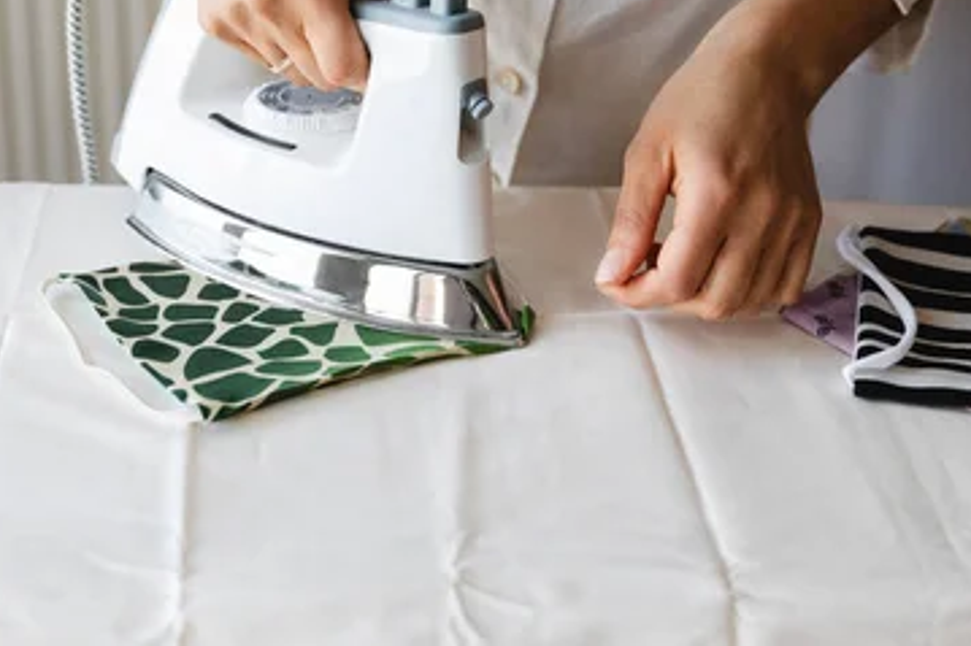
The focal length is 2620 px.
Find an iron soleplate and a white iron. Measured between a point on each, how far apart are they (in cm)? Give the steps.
Iron soleplate: pixel (325, 271), depth ≈ 108.0 cm
White iron: pixel (317, 163), depth ≈ 108.3 cm
Offset in the image plane ≈ 4.5 cm
Depth offset = 108.3 - 108.0 = 0.3 cm
Straight-line distance = √(offset in the image plane² + depth offset²) = √(4.5² + 0.3²) = 4.5 cm
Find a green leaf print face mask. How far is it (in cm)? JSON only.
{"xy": [225, 339], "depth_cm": 105.5}
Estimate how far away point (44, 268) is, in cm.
110.5
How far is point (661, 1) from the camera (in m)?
1.26
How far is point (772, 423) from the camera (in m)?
1.02
